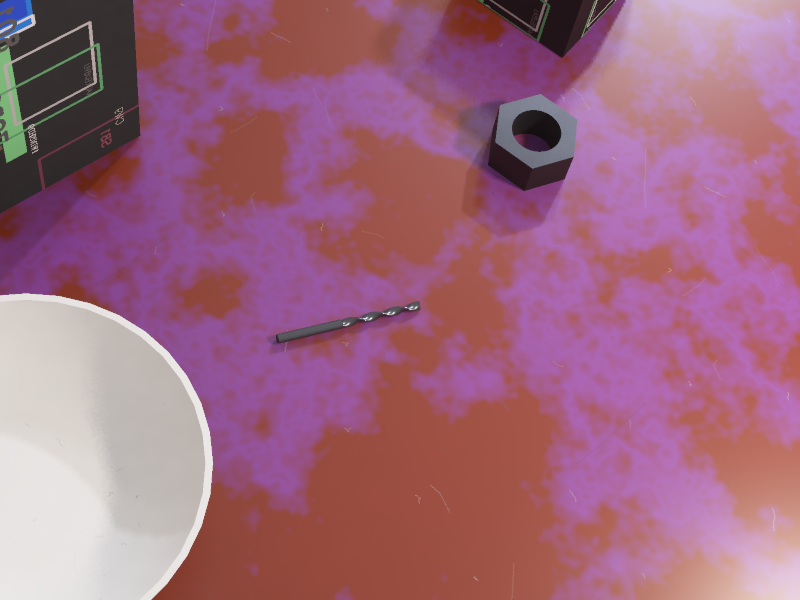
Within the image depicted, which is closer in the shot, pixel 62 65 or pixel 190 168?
pixel 62 65

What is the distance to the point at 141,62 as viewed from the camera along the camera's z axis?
731mm

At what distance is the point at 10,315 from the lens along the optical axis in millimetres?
628

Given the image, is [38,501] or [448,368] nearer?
[38,501]

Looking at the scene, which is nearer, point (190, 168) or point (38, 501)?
point (38, 501)

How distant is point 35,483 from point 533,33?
0.34 m

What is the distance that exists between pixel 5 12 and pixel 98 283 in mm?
144

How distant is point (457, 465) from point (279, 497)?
80 mm

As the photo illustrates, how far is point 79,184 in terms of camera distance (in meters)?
0.69

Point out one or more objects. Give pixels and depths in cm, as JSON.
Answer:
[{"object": "nut", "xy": [541, 125], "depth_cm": 73.1}]

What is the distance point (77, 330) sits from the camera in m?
0.63

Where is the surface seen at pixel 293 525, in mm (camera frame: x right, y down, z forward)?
(-45, 96, 629)

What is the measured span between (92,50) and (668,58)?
30.7 centimetres

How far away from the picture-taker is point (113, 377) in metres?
0.63

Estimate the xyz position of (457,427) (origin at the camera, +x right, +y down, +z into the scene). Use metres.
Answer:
(0.026, 0.057, 0.660)

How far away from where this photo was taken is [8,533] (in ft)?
2.00

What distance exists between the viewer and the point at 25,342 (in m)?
0.63

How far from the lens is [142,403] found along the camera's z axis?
24.81 inches
